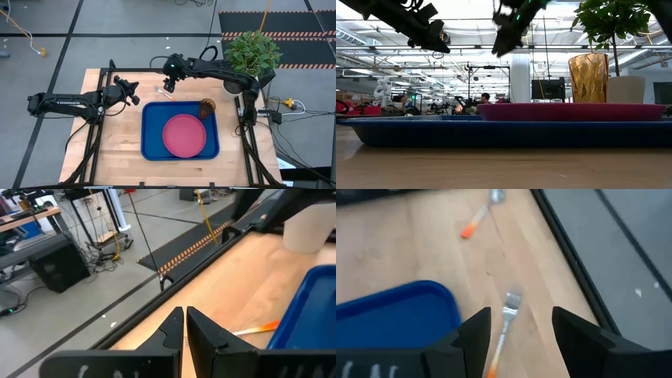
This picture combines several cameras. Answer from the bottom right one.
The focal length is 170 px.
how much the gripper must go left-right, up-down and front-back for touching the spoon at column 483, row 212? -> 61 mm to the left, then 73 mm up, then 325 mm forward.
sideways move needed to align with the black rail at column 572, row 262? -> 125 mm to the right.
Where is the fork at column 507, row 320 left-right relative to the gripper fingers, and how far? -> 7 mm to the left.
